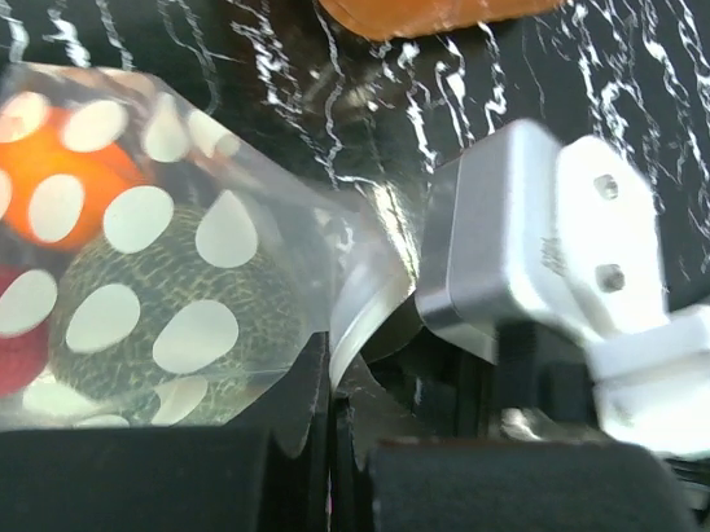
Input: Determine whether the point at x=451, y=64 is positioned farther from the camera than the point at x=608, y=351. Return JSON.
Output: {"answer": true}
Input: Determine whether the point at x=689, y=93 is positioned farther from the camera than the point at x=627, y=382. Return JSON.
Output: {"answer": true}
Input: Determine whether the point at x=371, y=89 is positioned farther from the camera than the point at x=509, y=158. Return JSON.
Output: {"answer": true}
Input: Give the depth of the point at x=695, y=344 relative to the camera. Answer in m. Return JSON.
Output: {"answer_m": 0.082}
